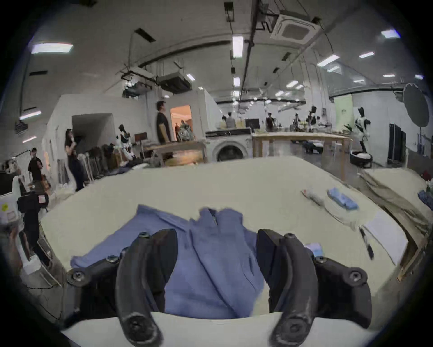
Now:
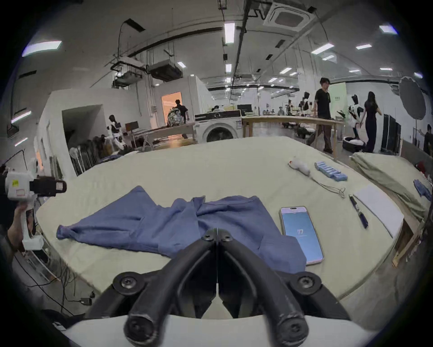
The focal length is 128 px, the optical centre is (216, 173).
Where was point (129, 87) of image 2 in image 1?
[139, 97]
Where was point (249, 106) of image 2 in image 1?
[257, 120]
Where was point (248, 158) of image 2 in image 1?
[262, 185]
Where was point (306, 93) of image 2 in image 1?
[313, 107]
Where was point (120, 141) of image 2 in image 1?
[129, 151]
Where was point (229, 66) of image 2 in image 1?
[237, 79]
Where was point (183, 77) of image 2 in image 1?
[192, 90]
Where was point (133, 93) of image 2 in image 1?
[143, 104]
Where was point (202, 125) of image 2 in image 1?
[213, 143]
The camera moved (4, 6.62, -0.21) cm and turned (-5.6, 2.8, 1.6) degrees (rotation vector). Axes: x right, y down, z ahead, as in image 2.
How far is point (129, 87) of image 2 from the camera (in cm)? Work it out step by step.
Same point in image 1: (139, 97)
Lens distortion: too large to triangulate
Estimated depth ~ 461.6 cm
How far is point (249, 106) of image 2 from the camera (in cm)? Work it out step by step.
Same point in image 1: (257, 120)
Lens distortion: too large to triangulate
Estimated depth ~ 736.7 cm
